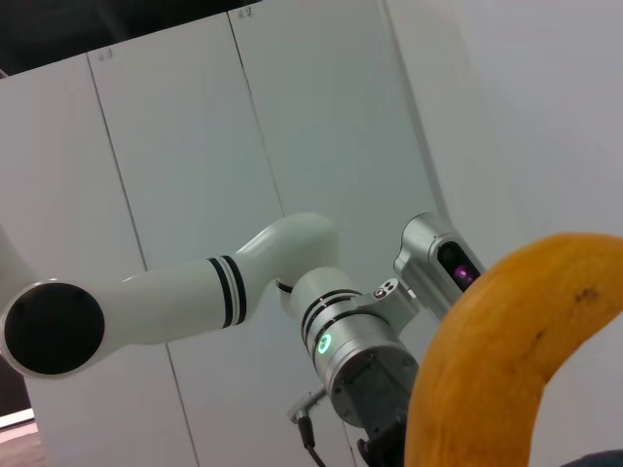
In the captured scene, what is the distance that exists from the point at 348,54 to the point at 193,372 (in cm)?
87.3

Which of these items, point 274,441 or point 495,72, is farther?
point 274,441

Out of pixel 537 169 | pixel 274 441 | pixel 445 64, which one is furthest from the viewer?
pixel 274 441

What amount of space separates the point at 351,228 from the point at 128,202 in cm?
56.5

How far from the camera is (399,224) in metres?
1.443

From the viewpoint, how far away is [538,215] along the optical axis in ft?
3.017

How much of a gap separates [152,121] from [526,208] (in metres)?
0.950

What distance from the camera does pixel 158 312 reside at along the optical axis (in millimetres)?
428

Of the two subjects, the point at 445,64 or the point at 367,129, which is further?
the point at 367,129

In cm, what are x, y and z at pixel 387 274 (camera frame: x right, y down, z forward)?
(17.1, 9.4, 144.1)

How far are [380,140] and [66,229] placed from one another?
810mm

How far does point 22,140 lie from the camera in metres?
1.487

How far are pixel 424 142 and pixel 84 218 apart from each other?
86.5cm

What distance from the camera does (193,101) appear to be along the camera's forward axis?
148.2 centimetres

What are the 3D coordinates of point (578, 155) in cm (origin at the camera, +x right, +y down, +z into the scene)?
(33.7, -10.5, 76.9)

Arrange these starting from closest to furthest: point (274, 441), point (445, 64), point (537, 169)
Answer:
point (537, 169), point (445, 64), point (274, 441)

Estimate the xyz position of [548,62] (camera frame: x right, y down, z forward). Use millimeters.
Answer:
(300, -226, 774)

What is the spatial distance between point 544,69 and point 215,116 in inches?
34.98

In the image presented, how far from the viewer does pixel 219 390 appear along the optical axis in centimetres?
145.6

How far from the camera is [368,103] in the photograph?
4.771ft

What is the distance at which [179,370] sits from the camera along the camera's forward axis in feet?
4.798

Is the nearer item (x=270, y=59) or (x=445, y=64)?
(x=445, y=64)

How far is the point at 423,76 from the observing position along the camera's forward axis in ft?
4.316
